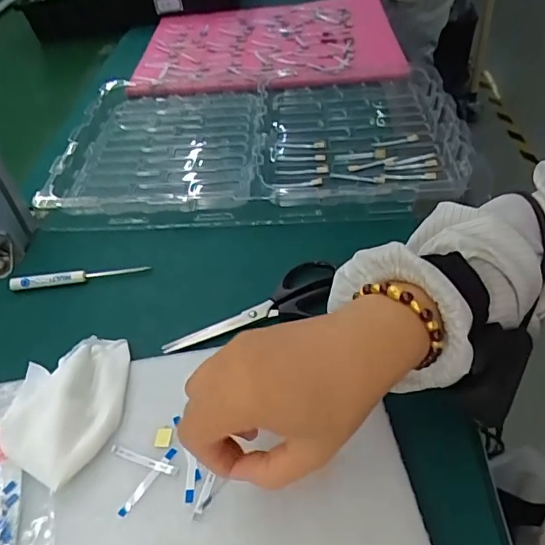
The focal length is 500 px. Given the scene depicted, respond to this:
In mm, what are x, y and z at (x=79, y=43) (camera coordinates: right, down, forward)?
(-420, -497, 1087)

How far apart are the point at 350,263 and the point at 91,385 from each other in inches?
7.99

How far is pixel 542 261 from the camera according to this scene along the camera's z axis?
34.9 cm

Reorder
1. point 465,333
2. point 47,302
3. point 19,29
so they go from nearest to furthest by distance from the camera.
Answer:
point 465,333 → point 47,302 → point 19,29

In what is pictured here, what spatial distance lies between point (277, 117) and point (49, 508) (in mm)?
510

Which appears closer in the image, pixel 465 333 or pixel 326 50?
pixel 465 333

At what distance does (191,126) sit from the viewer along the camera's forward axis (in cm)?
67.0

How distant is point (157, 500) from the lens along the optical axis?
0.317m

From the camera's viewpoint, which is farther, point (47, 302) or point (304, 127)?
point (304, 127)

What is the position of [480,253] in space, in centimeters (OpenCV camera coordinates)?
(13.4, -1.2, 32.1)

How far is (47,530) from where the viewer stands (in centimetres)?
30.5

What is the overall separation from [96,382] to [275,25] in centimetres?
70.5

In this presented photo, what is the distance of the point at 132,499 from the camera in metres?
0.318

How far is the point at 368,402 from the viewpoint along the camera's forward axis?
280mm

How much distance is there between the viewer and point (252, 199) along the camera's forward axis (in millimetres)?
500

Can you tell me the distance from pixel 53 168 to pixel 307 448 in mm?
459

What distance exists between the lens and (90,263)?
0.481 metres

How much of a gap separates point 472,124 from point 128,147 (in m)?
1.423

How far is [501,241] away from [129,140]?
489 millimetres

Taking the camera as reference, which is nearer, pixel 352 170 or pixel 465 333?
pixel 465 333

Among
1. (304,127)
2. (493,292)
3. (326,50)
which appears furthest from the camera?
(326,50)

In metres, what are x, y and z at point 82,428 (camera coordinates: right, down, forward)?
(-0.128, 0.105, 0.337)

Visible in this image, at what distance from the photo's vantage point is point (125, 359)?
0.394 metres
